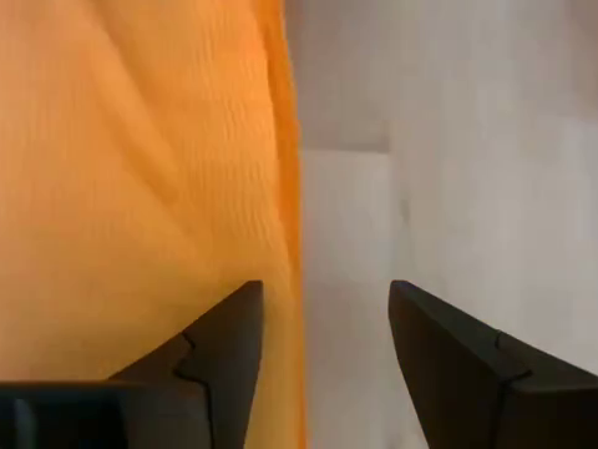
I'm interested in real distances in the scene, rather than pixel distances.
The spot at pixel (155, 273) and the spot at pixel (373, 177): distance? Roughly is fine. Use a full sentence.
Taking depth into account, the spot at pixel (155, 273) and the spot at pixel (373, 177) are 8 centimeters apart.
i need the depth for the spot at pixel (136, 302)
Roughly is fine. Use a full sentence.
The spot at pixel (136, 302) lies at roughly 12 centimeters from the camera.
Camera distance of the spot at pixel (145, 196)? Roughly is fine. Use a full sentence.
The distance from the camera to the spot at pixel (145, 196) is 12 centimeters.
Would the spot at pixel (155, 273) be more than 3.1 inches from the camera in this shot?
yes
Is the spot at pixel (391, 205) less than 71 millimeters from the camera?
no
